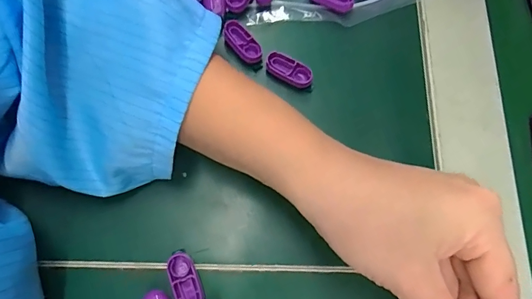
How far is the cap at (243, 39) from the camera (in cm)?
27.0
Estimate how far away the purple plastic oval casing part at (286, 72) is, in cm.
26.3
